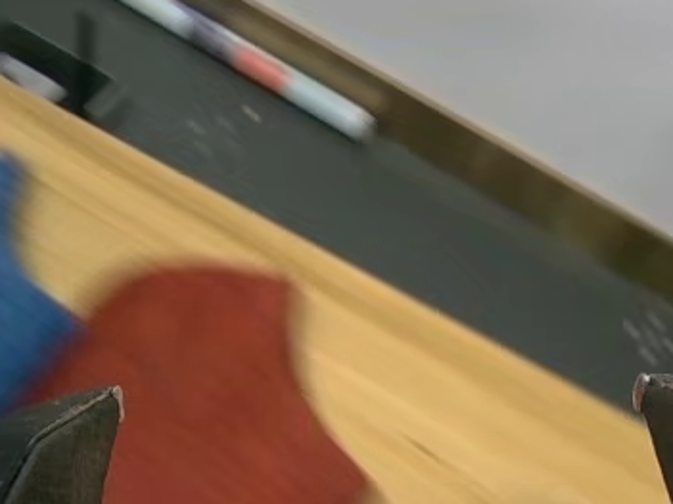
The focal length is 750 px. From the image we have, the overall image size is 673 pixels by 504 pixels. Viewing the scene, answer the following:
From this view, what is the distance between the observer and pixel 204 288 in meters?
0.22

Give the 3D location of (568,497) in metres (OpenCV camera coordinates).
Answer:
(0.065, 0.068, 0.205)

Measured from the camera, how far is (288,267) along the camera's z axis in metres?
0.24

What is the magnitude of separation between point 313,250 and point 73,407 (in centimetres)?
16.2

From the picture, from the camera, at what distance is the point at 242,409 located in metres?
0.20

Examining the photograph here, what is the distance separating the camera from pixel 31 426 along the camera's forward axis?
0.259 feet

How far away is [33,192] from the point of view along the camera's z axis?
0.23 m

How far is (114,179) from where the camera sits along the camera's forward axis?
0.24 metres

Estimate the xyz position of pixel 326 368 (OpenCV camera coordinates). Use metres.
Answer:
(-0.003, 0.035, 0.220)

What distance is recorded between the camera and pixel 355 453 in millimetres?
206

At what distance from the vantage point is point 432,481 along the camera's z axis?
0.20m

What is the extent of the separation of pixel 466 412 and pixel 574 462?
1.30 inches

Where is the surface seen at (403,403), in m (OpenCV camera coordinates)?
(0.020, 0.045, 0.218)

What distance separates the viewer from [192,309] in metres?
0.22

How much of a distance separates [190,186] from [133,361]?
0.07 meters

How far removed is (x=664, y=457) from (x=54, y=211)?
19.0 centimetres
